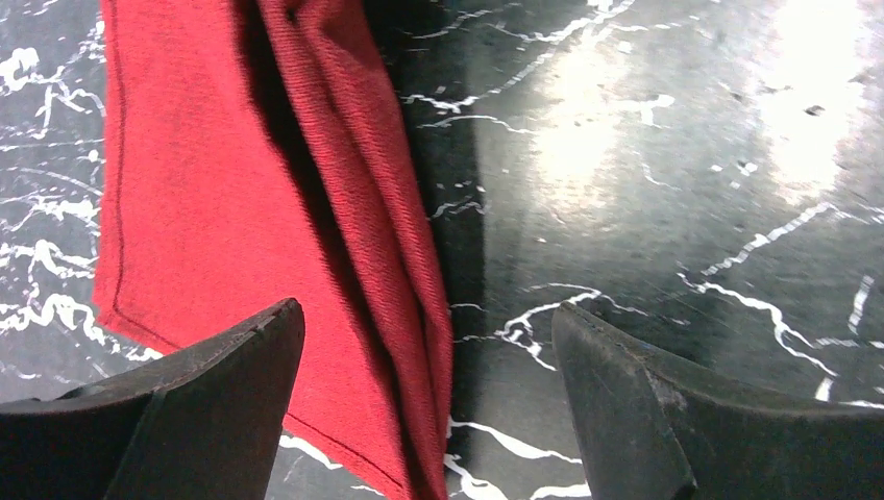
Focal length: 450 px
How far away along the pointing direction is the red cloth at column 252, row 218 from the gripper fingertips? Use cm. ~7.5 cm
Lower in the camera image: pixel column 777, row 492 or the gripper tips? Pixel column 777, row 492
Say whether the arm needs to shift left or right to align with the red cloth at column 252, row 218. Left
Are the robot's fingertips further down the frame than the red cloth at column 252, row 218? Yes
